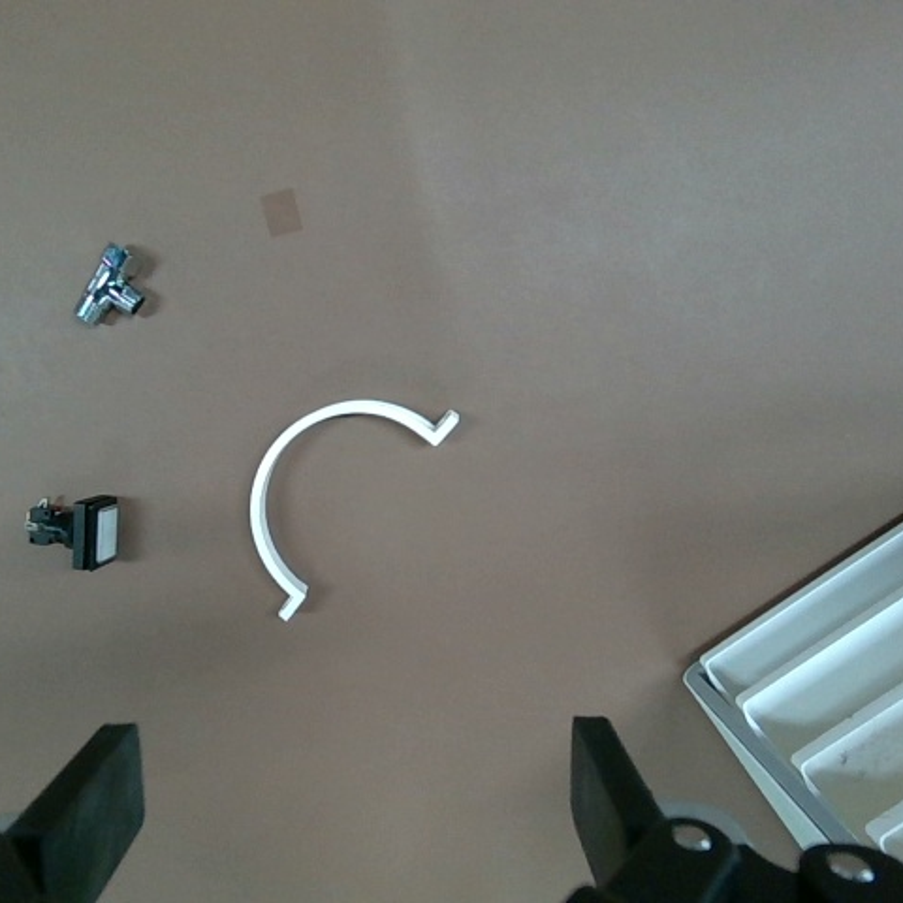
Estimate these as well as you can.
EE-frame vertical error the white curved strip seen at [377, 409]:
Up: 0.067 metres
